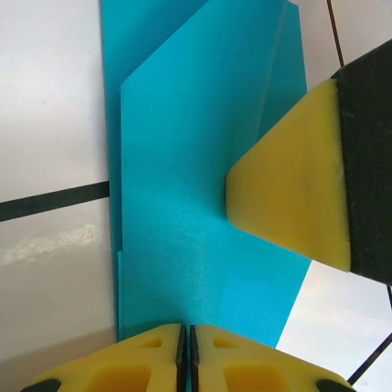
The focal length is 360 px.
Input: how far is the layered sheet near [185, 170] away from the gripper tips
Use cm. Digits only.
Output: 4.6
